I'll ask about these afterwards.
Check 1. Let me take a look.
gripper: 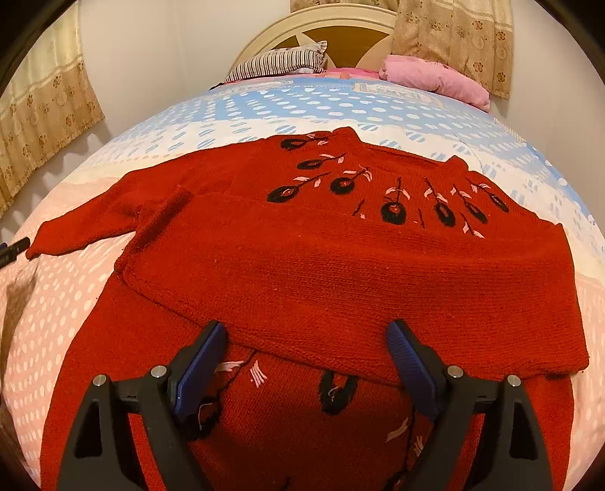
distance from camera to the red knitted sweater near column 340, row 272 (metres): 0.129
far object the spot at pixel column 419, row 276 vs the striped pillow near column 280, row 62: striped pillow near column 280, row 62
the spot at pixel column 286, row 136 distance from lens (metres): 0.264
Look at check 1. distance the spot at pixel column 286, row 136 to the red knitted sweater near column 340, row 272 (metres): 0.217
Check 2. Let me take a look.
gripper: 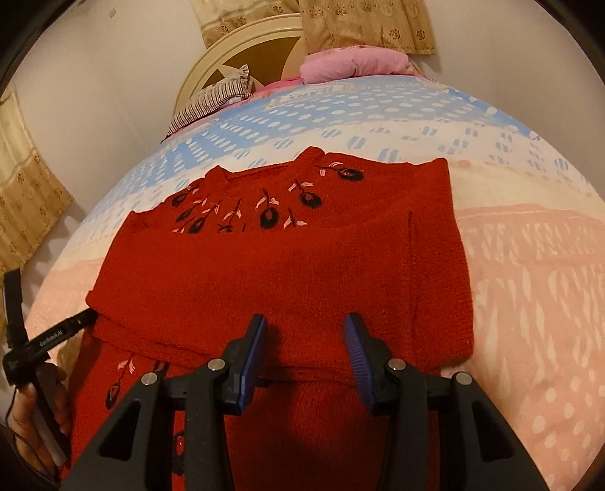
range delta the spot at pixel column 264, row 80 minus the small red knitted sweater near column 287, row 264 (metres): 1.094
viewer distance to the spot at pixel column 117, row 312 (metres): 0.161
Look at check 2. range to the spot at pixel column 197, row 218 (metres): 0.252
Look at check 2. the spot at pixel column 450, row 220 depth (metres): 0.133
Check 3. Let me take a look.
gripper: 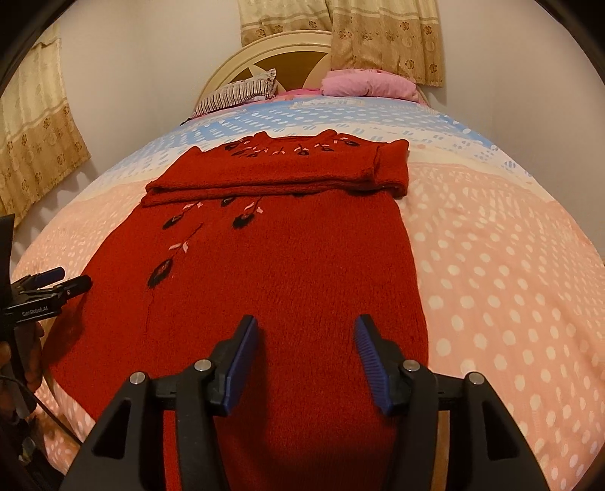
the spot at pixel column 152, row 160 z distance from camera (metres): 0.532
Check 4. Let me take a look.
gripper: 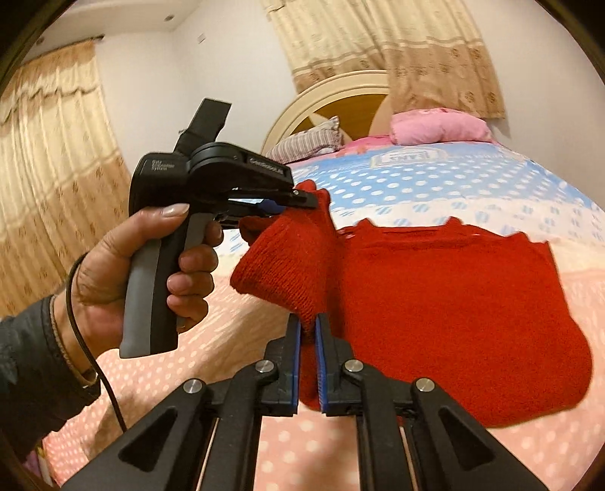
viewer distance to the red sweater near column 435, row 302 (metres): 0.196
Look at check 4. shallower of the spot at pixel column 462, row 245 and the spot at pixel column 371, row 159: spot at pixel column 462, row 245
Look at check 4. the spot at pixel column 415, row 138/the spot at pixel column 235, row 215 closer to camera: spot at pixel column 235, row 215
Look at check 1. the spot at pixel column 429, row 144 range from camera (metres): 0.263
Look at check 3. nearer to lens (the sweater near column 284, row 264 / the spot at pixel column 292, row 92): sweater near column 284, row 264
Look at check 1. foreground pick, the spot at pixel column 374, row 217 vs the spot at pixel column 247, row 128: spot at pixel column 374, row 217
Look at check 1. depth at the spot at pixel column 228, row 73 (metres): 1.378
